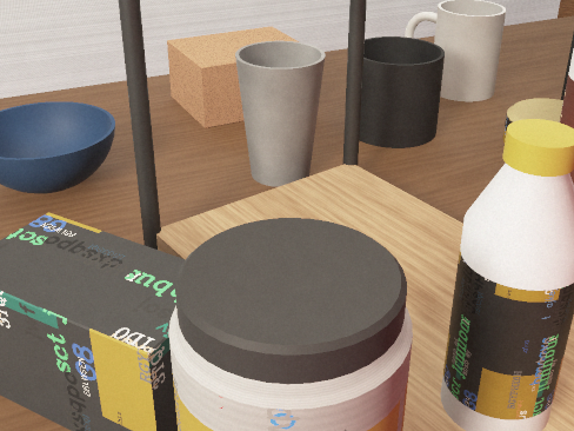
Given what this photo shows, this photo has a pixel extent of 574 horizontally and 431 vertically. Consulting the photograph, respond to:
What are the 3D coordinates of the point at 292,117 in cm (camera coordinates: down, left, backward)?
(-7.8, -0.4, -58.4)

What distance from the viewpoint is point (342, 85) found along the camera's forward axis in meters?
0.832

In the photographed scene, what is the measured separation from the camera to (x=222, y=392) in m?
0.227

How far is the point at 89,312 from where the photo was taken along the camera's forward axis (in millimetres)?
350

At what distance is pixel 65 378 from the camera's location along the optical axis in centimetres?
36.9

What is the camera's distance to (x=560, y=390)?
15.34 inches

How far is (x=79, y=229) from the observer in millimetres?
415

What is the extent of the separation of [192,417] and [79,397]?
0.146m

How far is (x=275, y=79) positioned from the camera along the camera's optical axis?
56.3cm

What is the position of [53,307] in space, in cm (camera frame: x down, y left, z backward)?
(4.3, 11.0, -35.4)

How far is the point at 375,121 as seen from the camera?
0.681 m

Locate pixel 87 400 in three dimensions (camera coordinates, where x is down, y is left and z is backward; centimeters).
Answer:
(9.0, 9.7, -36.8)

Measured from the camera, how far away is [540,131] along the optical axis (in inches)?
12.14
